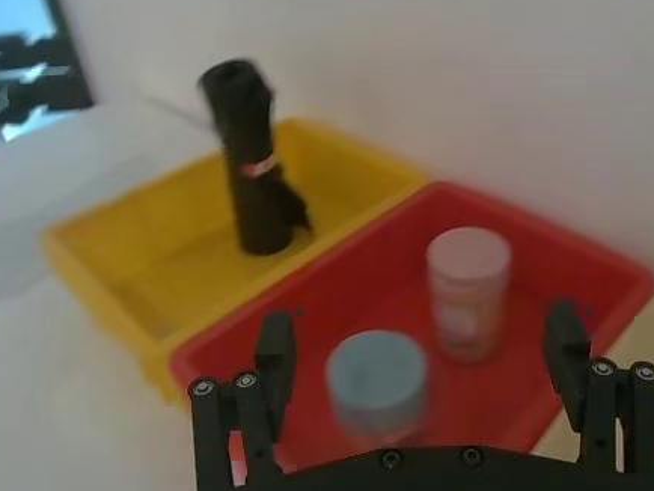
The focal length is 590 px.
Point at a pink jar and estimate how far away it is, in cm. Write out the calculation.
Position in the image: (469, 259)
Edges: (468, 228), (468, 362)
Span in the image = 362 - 228 = 134 px
Actual span ~ 8.9 cm
Depth = focal length * actual span / span in the image = 590 * 8.9 / 134 = 39.2 cm
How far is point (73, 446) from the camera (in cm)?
36.5
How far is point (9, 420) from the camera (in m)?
0.383
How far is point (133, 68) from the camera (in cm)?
78.0
